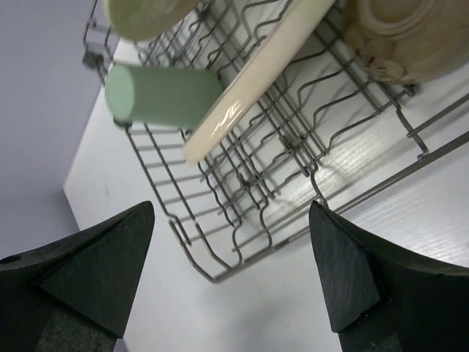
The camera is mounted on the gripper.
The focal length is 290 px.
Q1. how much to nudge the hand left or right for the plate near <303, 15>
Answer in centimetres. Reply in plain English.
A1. It comes to 4.1 cm right.

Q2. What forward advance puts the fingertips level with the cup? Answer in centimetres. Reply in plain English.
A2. 20.2 cm ahead.

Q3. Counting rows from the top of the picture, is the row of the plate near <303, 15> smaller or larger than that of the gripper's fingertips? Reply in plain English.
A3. The row number is smaller for the plate near <303, 15>.

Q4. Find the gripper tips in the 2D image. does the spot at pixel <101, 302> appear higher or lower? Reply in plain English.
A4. The spot at pixel <101, 302> is lower in the 2D image.

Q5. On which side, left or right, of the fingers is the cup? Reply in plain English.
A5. Left!

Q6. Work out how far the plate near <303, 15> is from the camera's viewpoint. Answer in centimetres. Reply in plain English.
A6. Looks like 16.5 cm.

